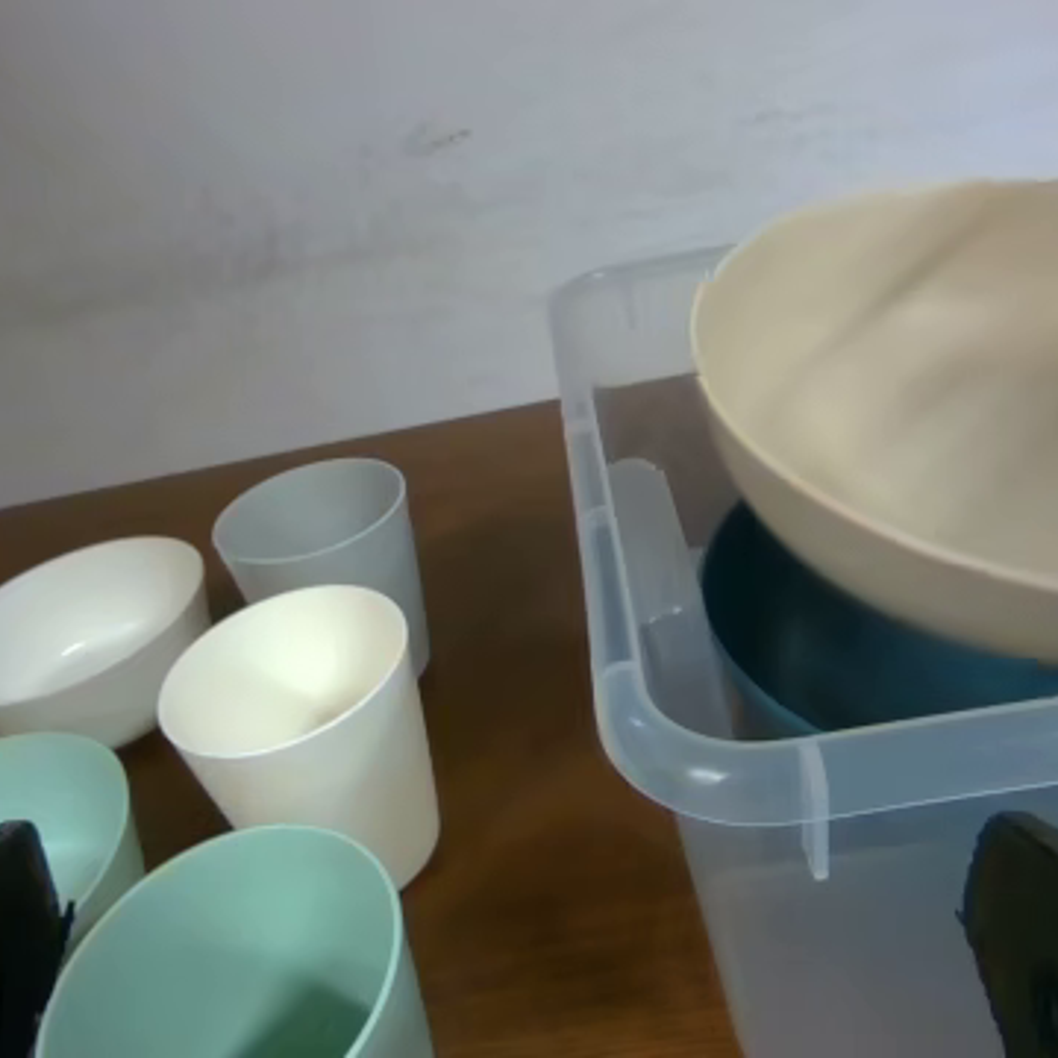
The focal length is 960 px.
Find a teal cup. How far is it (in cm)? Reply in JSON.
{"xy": [242, 965], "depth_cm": 23.7}
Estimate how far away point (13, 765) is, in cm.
34.1
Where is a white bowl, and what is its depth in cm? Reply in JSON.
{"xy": [54, 659], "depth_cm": 44.9}
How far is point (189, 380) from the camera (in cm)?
63.9
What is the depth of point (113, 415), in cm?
65.3
